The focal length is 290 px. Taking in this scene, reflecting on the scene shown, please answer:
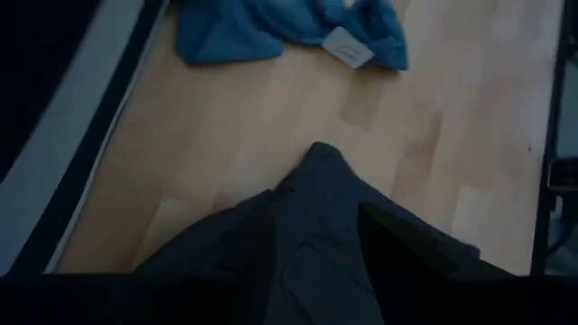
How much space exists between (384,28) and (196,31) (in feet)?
0.634

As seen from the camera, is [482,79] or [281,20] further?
[482,79]

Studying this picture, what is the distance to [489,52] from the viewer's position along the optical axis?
40.4 cm

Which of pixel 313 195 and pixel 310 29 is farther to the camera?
pixel 310 29

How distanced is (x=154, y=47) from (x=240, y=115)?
0.107 m

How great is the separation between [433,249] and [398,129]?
0.966ft

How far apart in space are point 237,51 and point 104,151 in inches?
6.07

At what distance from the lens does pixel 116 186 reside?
255mm

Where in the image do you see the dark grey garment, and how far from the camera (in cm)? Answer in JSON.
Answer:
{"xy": [306, 236], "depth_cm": 25.7}

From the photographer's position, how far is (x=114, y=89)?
0.255 m

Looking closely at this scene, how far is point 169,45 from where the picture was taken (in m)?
0.292

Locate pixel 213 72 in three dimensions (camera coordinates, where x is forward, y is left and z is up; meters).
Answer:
(0.298, 0.079, 0.095)

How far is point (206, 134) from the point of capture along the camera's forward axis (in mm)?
284

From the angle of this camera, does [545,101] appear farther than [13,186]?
Yes

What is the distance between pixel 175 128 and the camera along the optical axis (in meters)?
0.278

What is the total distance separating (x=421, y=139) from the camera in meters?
0.346

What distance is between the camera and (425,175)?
0.339 meters

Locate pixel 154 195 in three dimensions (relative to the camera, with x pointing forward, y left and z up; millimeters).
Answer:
(262, 123, -27)
